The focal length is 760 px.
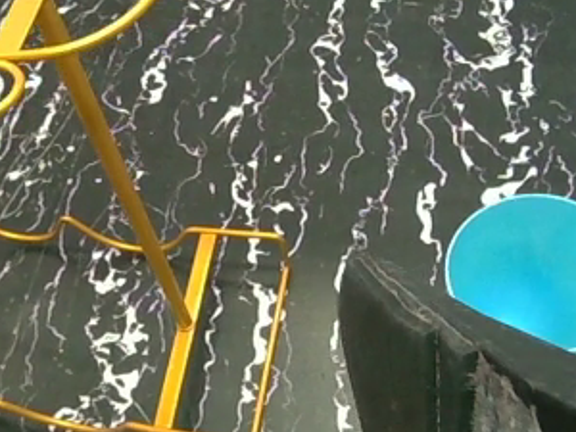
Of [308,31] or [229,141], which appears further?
[308,31]

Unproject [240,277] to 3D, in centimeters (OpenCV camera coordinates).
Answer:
(-3.7, 4.6, 57.2)

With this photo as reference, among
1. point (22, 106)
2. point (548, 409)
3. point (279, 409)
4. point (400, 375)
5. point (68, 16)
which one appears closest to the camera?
point (548, 409)

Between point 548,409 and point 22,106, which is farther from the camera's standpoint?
point 22,106

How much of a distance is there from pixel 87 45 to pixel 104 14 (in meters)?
0.535

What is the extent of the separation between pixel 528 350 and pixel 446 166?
20.16 inches

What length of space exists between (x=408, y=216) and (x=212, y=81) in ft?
0.715

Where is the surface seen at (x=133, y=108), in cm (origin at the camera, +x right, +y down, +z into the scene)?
(-14.0, -9.8, 67.2)

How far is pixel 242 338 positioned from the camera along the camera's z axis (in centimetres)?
54.7

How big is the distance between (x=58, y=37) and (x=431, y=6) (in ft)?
1.559

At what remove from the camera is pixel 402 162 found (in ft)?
2.002

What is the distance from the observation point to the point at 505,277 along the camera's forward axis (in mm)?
438

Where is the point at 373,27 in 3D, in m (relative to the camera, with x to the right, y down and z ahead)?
(0.074, -0.168, 0.688)

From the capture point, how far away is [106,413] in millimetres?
527

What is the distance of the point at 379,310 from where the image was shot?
0.430 ft

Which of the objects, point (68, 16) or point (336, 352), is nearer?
point (336, 352)

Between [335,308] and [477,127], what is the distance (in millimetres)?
189

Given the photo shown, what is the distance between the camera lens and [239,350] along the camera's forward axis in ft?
1.781

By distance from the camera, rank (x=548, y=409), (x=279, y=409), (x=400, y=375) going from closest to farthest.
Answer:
(x=548, y=409)
(x=400, y=375)
(x=279, y=409)

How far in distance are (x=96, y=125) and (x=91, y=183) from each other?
0.309m

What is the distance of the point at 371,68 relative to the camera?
2.180 ft

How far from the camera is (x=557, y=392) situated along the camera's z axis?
0.085 m

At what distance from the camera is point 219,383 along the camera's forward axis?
532mm
